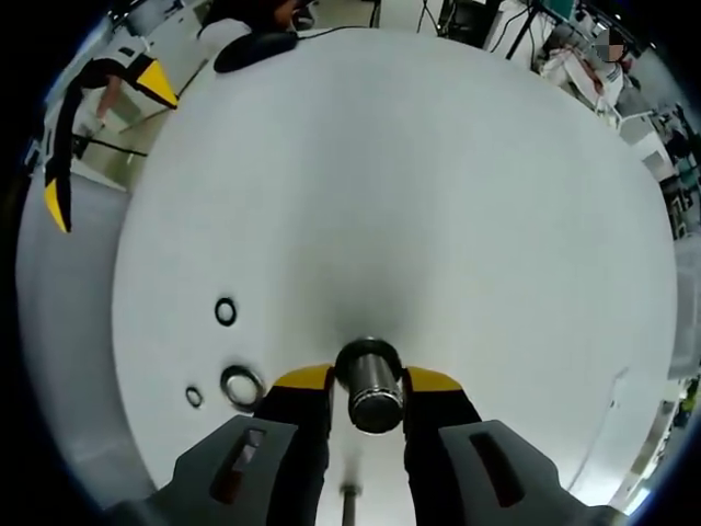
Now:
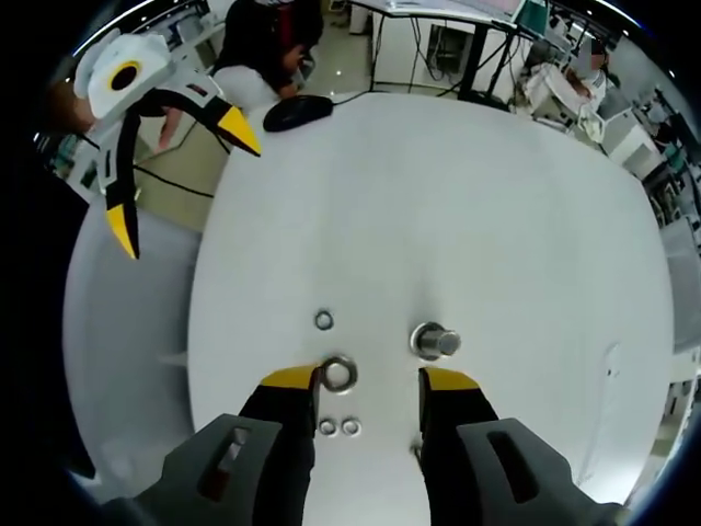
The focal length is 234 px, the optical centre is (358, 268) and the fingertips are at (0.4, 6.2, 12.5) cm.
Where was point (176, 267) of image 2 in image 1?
[107, 235]
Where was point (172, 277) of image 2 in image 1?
[105, 247]
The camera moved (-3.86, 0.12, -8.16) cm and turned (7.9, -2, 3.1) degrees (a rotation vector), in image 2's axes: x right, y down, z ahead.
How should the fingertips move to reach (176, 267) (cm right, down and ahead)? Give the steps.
In image 1: (107, 235)
Lens distortion: too large to triangulate
Depth by eye ≈ 22.9 cm
Right of the camera ≈ -22.9 cm
Down from the camera ≈ -0.1 cm
From the fingertips = (right, down, depth) − fingertips = (-22.9, -0.1, 22.9) − (0.4, 6.2, 12.5) = (-23.3, -6.3, 10.4) cm
Would closing now pinch that exact spot? no
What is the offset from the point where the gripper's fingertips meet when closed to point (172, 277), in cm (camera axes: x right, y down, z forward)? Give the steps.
In image 1: (105, 247)
Lens distortion: too large to triangulate
Depth by eye ≈ 22.5 cm
Right of the camera ≈ -23.4 cm
Down from the camera ≈ 1.2 cm
From the fingertips = (right, down, depth) − fingertips = (-23.4, 1.2, 22.5) − (0.4, 6.2, 12.5) = (-23.8, -5.0, 10.0) cm
Would closing now pinch that exact spot? no
